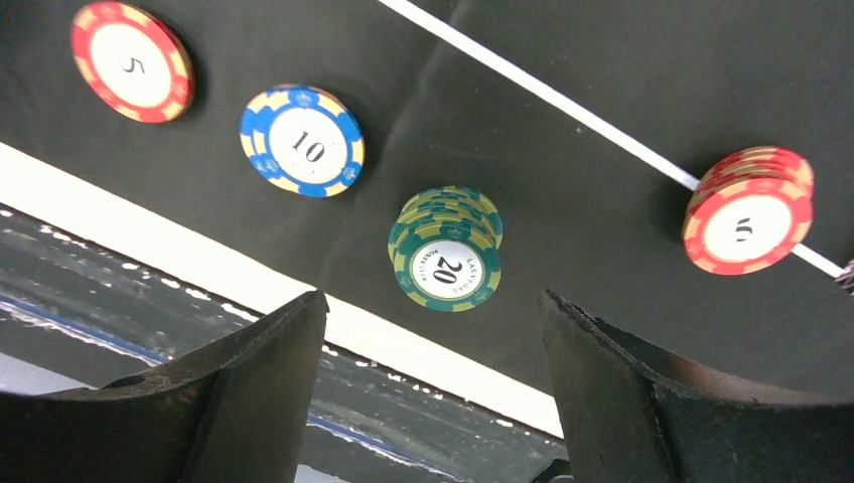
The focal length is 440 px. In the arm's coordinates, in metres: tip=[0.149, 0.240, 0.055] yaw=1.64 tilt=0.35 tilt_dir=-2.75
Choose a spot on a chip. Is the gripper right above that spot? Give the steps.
Chip: pixel (132, 59)
Where the gripper would land: (434, 302)
Gap right in the picture ≈ -0.108 m
Gap up in the picture ≈ 0.080 m
Picture right, in the arm's axes = (cos(yaw), sin(yaw)) = (cos(1.64), sin(1.64)) = (-0.069, 0.998)
Picture up, in the arm's axes = (-sin(yaw), cos(yaw)) = (-0.998, -0.069)
Move = gap right · picture right + gap up · picture up = -0.108 · (-0.069, 0.998) + 0.080 · (-0.998, -0.069) = (-0.072, -0.113) m
Target = tip + move = (0.149, 0.240) + (-0.072, -0.113) = (0.077, 0.127) m
Distance to move = √((-0.072)² + (-0.113)²) = 0.134 m
Lined up (within 0.02 m)? 0.134 ≥ 0.02, so no
